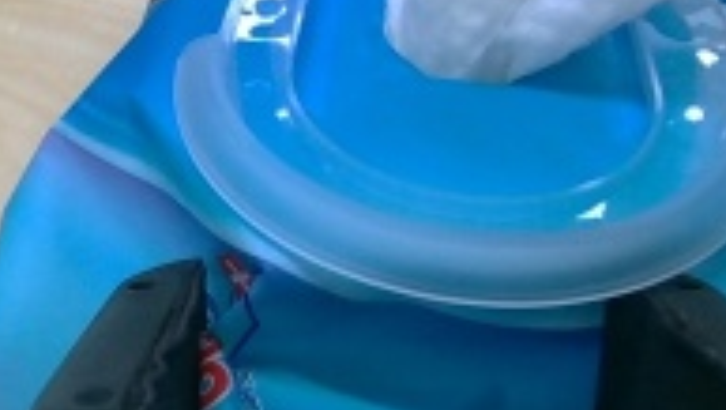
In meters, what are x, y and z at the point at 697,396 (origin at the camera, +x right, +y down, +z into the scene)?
(0.032, 0.018, 0.078)

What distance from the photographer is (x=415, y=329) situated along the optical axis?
9.4cm

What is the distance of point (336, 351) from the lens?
94 millimetres

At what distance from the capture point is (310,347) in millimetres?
94

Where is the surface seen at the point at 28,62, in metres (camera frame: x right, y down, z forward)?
(-0.079, -0.034, 0.193)

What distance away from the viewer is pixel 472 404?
0.093 metres

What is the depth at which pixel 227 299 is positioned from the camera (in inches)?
3.80

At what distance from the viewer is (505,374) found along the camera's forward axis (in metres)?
0.095

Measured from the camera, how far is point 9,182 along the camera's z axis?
0.564ft

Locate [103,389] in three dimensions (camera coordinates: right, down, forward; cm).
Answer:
(-2.3, 1.7, 7.2)

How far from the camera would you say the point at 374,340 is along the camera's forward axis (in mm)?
94

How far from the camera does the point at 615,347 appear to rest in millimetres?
92
